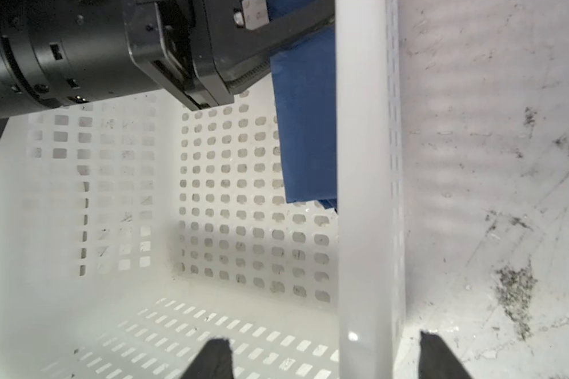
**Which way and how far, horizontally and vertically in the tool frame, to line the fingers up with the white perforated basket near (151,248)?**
0.127 m to the left, 0.120 m down

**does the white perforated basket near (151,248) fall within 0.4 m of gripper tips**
yep

